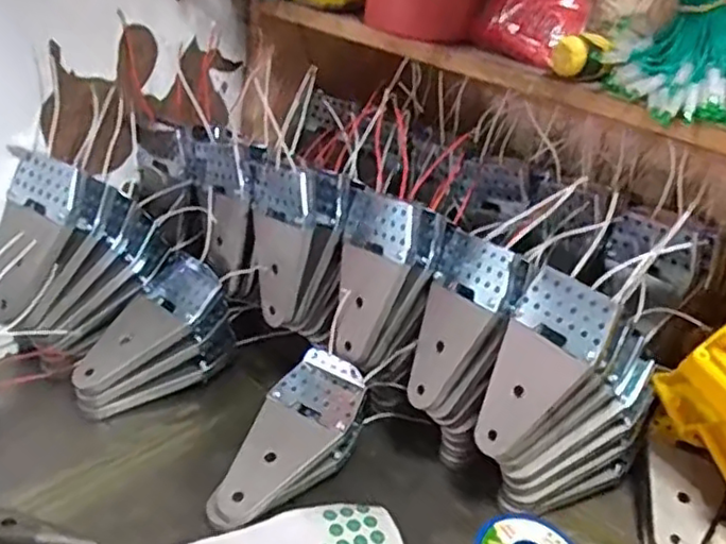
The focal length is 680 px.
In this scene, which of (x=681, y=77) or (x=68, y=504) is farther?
(x=68, y=504)

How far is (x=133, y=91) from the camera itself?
1.926 feet

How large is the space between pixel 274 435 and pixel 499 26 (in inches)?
13.66

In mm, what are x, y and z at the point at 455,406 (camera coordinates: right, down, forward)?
(71, 102, 519)

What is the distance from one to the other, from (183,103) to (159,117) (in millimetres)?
27

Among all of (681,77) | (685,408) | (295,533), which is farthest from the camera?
(685,408)

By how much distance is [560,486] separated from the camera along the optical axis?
0.52 metres

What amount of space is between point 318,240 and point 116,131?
7.87 inches

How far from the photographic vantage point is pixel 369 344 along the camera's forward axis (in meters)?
0.54

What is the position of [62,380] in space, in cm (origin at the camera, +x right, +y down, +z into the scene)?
(-25.5, 9.2, 58.0)

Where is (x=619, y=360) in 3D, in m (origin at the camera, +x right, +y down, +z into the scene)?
(0.182, 0.063, 0.485)

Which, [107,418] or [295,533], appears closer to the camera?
[295,533]

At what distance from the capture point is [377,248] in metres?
0.53

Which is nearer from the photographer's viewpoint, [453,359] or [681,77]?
[681,77]

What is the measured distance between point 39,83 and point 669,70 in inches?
18.18

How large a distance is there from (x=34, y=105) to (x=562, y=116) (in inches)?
17.30

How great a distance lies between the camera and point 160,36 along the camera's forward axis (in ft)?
1.97

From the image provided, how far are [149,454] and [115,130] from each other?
268mm

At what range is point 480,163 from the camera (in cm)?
61.8

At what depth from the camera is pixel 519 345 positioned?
1.581 ft

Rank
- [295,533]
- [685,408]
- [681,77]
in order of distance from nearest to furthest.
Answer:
[681,77], [295,533], [685,408]

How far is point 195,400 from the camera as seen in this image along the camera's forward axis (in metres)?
0.59

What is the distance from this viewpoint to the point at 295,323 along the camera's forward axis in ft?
1.91
